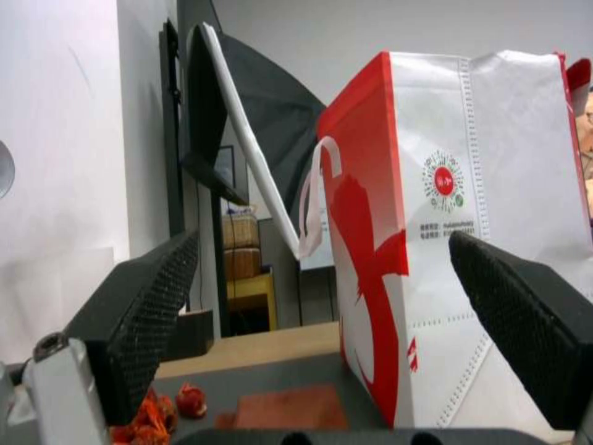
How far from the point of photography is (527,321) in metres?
0.085

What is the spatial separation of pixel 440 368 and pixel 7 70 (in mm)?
1272

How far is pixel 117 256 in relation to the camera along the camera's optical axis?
0.901 meters

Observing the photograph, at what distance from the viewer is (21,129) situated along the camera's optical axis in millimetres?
902

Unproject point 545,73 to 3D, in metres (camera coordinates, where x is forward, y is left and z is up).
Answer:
(0.314, -0.261, 0.118)

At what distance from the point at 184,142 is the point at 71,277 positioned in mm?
464

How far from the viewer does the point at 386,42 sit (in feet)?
10.246

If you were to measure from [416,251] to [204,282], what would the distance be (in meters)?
1.144

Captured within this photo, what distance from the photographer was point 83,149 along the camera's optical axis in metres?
0.909

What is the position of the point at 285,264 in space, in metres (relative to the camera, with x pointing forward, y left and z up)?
(3.487, 0.142, -0.359)

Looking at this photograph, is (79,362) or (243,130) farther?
(243,130)

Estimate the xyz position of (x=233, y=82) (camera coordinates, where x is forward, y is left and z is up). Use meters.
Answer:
(1.037, 0.225, 0.367)

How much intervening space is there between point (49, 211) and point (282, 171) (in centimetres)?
72.8

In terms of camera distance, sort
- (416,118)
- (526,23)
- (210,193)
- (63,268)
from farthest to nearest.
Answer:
(526,23) → (210,193) → (63,268) → (416,118)

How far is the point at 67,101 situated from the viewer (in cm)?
90.6

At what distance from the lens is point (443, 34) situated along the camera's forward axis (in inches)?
122.46

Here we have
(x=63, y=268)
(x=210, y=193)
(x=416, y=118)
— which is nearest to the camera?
(x=416, y=118)

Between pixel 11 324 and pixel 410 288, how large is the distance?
1.168 metres

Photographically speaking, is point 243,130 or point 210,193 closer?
point 243,130

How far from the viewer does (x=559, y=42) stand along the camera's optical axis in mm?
3006

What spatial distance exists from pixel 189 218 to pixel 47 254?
44.5 cm

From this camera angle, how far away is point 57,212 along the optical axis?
906mm

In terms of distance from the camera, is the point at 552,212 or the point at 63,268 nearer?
the point at 552,212
